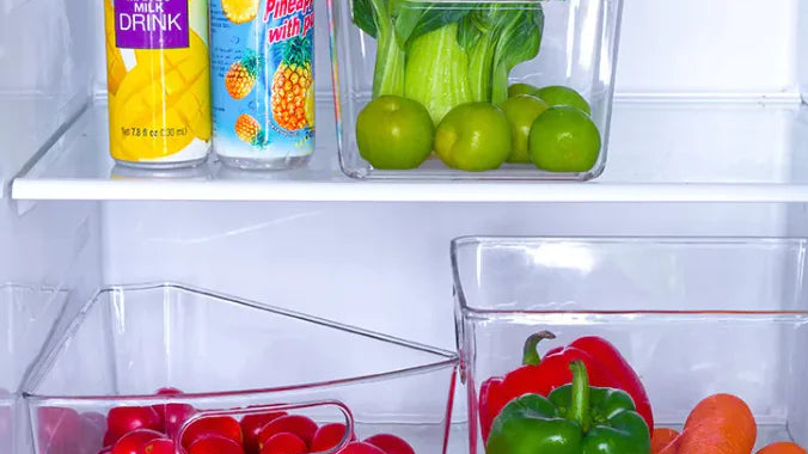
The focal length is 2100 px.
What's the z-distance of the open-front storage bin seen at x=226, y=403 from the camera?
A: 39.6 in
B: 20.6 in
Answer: A
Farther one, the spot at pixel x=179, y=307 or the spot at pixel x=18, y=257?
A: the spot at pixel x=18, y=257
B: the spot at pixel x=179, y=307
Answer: B
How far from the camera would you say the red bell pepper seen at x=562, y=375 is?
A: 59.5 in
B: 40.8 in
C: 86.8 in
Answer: B
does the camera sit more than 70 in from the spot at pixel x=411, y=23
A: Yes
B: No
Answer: B
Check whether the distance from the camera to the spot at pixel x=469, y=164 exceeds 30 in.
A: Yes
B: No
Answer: A
